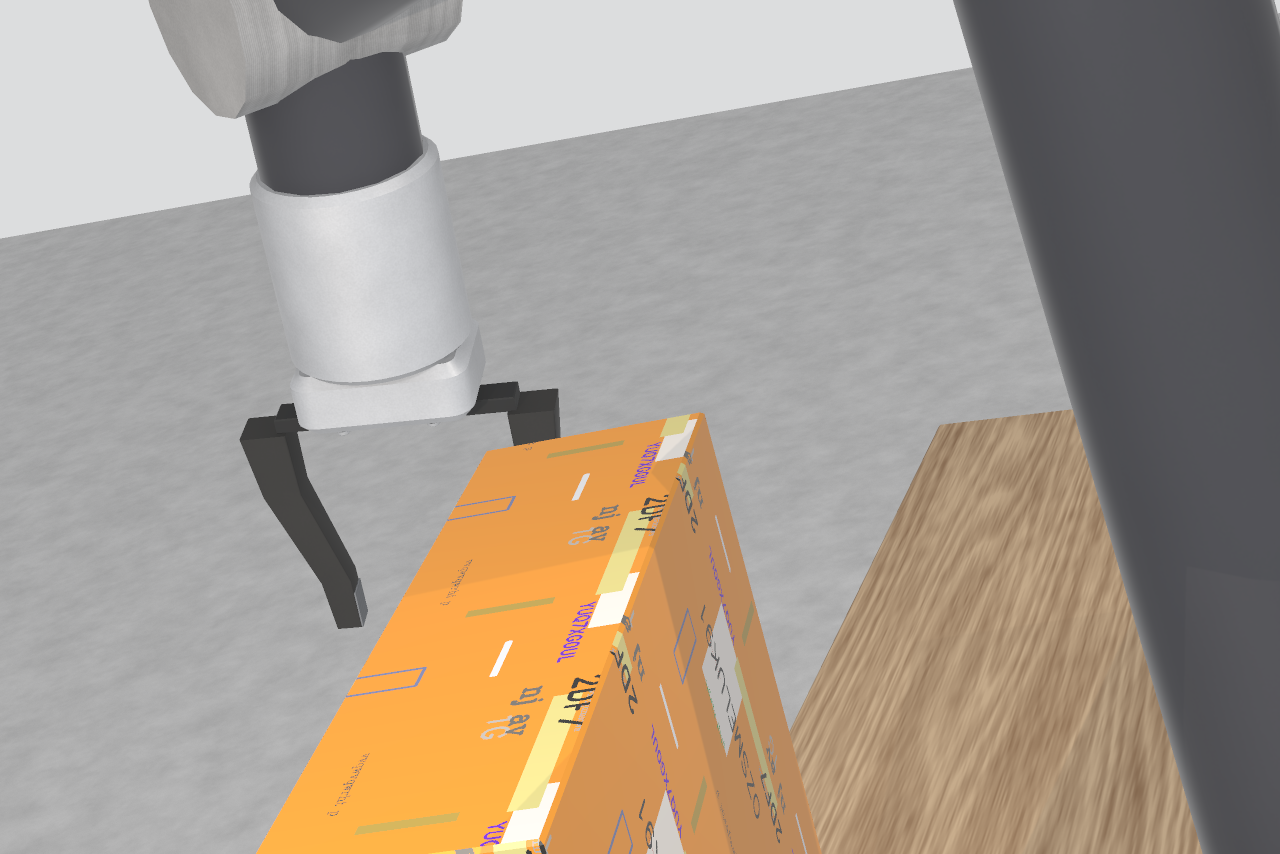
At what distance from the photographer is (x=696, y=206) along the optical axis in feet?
15.134

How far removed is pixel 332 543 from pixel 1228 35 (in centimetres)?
53.9

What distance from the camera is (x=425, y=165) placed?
82.2 centimetres

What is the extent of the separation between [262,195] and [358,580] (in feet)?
0.588

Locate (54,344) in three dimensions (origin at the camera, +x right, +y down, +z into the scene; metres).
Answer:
(-1.226, -0.173, 4.908)

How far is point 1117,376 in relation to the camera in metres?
0.460

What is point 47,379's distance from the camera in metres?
4.662

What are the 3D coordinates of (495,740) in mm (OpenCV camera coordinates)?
(-25, 55, 408)

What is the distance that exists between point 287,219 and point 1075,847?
36.3 centimetres

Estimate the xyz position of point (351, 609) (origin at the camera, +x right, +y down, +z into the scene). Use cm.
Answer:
(-11.4, 7.2, 92.3)

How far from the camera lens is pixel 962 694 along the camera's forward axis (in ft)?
3.228

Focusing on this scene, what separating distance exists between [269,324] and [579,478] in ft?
13.672

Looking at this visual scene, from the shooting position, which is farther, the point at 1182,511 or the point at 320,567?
the point at 320,567

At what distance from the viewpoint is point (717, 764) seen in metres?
0.490

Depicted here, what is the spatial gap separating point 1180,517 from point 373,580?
2815 mm

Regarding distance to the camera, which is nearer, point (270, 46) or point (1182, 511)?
point (1182, 511)

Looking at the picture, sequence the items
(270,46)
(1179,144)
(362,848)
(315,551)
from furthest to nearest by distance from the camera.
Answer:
(315,551) → (270,46) → (1179,144) → (362,848)

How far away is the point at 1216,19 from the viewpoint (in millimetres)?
436

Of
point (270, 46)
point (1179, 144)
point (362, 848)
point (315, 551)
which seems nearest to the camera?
point (362, 848)

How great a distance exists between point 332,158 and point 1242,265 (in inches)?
16.66

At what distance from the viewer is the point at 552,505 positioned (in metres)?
0.505

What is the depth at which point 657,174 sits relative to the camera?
4930 millimetres

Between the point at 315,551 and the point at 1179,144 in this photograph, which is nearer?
the point at 1179,144
